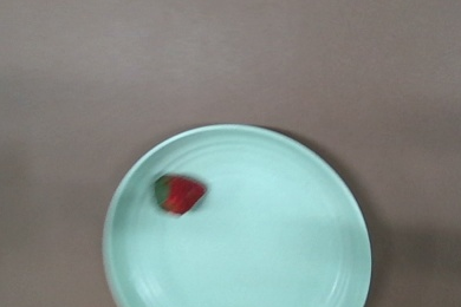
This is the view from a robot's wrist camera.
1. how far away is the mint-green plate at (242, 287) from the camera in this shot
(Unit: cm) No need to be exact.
36 cm.
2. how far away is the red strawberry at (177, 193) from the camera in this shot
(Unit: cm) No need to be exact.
33 cm.
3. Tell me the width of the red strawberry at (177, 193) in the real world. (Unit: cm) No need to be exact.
3 cm.
